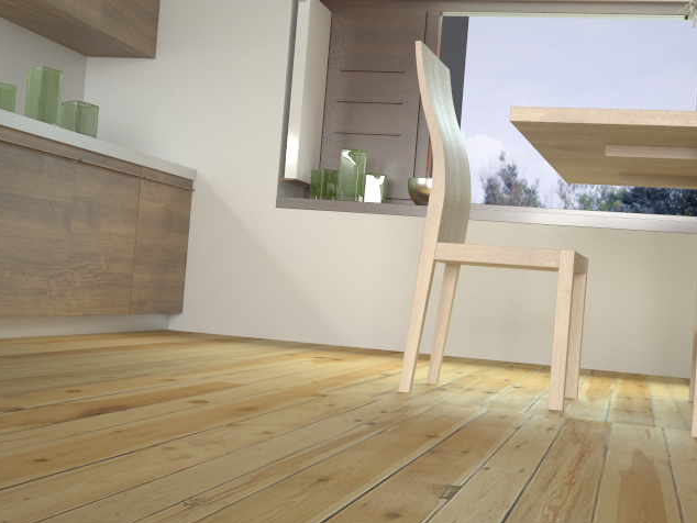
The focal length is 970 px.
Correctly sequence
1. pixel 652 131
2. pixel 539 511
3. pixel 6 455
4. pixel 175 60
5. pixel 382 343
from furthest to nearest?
pixel 175 60
pixel 382 343
pixel 652 131
pixel 6 455
pixel 539 511

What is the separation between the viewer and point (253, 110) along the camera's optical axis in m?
4.82

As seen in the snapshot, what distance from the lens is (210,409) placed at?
85.2 inches

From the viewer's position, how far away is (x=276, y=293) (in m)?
4.75

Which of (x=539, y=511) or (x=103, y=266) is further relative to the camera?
(x=103, y=266)

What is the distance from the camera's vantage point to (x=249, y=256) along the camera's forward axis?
4.80 metres

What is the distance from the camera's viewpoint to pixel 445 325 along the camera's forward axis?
308 cm

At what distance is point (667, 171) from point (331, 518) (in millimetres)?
2068

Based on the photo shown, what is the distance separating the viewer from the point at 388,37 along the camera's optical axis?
5030 millimetres

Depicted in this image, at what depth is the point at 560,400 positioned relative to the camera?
2614 millimetres

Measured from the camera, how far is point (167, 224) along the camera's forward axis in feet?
15.3

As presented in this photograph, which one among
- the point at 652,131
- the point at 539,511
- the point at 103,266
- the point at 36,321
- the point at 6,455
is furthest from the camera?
the point at 103,266

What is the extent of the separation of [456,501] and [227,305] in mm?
3515

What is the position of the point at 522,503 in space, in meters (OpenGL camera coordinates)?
(0.25, -0.35, -1.40)

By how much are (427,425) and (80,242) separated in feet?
7.41

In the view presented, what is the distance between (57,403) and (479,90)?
3.34 meters

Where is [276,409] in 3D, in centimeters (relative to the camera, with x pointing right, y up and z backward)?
(-16, -34, -224)

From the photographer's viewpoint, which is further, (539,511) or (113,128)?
(113,128)

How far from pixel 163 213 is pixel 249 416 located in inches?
105

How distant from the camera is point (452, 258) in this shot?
2.76 meters

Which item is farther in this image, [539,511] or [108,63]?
[108,63]

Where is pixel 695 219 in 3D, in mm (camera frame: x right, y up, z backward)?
(1667, 204, -4589)

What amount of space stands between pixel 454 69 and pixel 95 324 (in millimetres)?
2181
